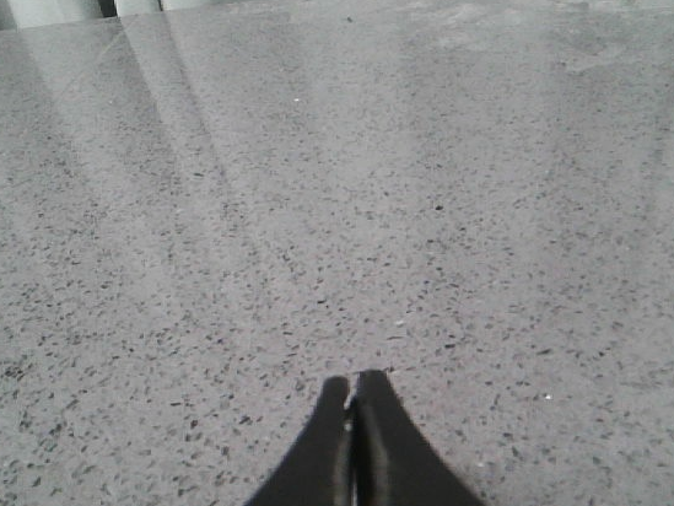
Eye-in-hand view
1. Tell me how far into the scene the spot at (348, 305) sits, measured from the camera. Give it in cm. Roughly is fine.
21 cm
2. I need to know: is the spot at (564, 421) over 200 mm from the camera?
no
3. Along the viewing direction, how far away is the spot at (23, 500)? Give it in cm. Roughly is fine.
16 cm
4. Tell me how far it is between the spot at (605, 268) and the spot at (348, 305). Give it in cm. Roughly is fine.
9 cm
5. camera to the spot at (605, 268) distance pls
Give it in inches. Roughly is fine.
8 in
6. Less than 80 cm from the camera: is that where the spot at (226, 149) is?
yes
